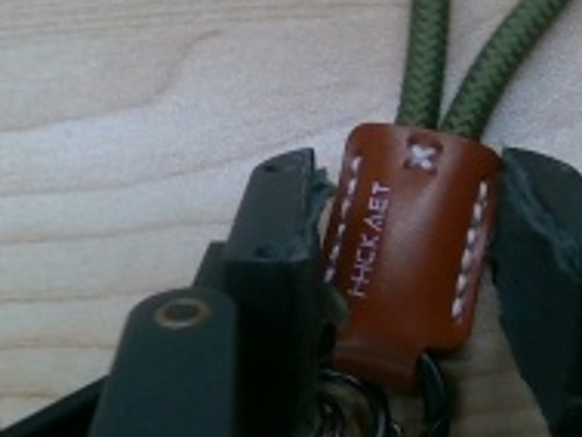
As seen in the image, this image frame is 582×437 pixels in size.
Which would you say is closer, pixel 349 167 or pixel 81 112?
pixel 349 167

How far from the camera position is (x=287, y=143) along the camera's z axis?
12.0 centimetres

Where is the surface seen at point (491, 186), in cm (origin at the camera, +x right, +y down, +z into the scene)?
(2.7, -0.4, 8.8)

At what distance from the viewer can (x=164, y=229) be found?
0.403 feet

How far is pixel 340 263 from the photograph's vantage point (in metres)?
0.09

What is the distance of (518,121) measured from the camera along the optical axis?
0.11 meters

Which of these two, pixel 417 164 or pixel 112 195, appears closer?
pixel 417 164

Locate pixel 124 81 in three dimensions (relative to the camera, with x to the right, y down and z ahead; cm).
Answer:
(-3.1, -2.6, 12.8)

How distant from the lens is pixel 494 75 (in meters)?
0.09

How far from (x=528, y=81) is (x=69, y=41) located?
0.09m

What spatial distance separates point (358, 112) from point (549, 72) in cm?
3.4

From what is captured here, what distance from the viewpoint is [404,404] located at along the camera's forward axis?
0.10m

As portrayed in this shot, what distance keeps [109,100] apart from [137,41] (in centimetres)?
1.2

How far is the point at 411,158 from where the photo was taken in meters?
0.09

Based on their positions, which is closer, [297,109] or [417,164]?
[417,164]

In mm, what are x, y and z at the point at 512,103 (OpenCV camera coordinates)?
(39, -20, 113)

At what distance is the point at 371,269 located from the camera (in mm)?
86

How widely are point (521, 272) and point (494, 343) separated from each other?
28mm

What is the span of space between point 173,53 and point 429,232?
0.07m

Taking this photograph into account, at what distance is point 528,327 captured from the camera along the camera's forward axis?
0.265ft

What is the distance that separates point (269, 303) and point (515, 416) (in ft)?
0.18
